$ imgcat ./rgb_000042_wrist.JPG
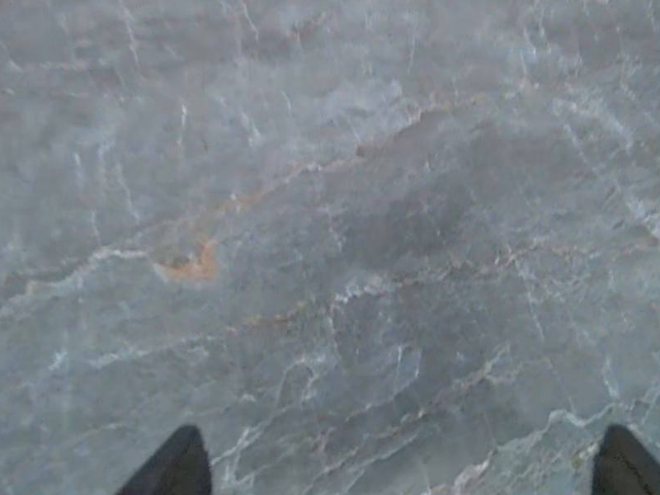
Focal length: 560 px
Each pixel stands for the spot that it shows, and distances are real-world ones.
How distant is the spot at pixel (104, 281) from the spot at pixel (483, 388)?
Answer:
Approximately 12.9 cm
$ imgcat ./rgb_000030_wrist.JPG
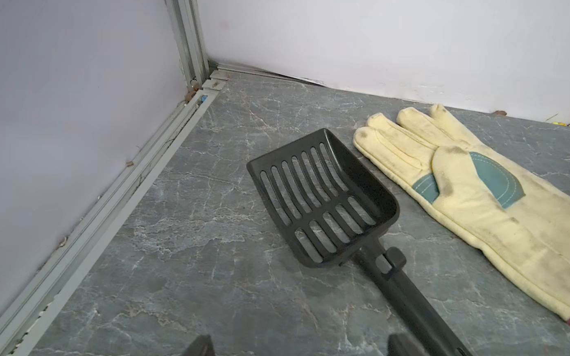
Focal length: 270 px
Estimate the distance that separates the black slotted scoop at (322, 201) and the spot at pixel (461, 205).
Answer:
Approximately 12.7 cm
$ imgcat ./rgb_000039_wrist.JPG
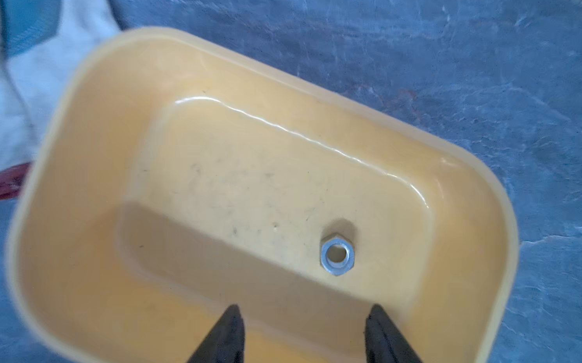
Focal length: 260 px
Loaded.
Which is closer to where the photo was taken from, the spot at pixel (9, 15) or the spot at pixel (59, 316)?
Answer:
The spot at pixel (59, 316)
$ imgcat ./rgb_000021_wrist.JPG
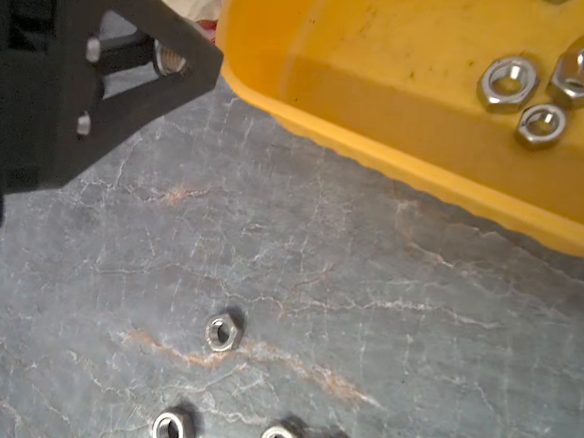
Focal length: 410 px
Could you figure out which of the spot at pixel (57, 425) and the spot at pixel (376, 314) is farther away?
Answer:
The spot at pixel (57, 425)
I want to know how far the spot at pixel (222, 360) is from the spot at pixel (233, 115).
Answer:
Approximately 15.6 cm
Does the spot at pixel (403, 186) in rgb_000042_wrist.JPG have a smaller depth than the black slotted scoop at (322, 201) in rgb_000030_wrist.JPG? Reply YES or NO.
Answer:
YES
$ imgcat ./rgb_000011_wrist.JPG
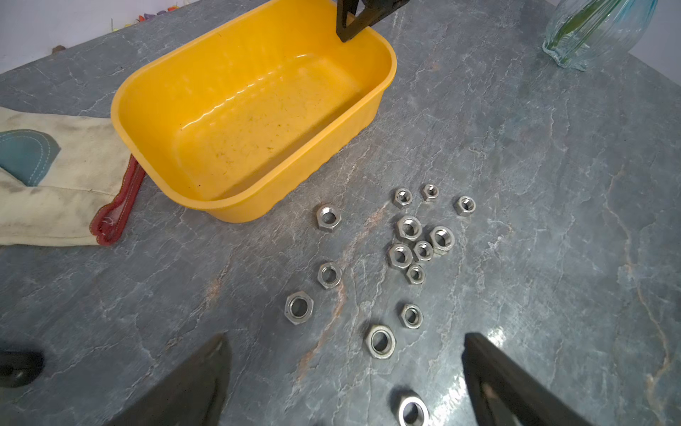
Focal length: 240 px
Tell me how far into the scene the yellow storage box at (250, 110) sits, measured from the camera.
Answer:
Approximately 28.7 cm
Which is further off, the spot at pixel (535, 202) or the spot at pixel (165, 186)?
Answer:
The spot at pixel (535, 202)
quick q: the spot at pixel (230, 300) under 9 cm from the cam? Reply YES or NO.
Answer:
NO
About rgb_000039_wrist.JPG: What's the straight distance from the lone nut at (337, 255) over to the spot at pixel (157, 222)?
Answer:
Approximately 13.1 cm
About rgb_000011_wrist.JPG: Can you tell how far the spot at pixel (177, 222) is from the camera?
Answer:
Approximately 23.4 cm
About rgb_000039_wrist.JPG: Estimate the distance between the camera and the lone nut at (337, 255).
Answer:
Approximately 18.6 cm
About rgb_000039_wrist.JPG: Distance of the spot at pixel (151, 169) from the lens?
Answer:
Approximately 19.4 cm
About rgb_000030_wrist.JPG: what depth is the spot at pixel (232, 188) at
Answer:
Approximately 28.0 cm
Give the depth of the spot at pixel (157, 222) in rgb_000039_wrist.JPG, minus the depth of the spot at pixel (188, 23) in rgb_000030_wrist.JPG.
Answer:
-21.8 cm
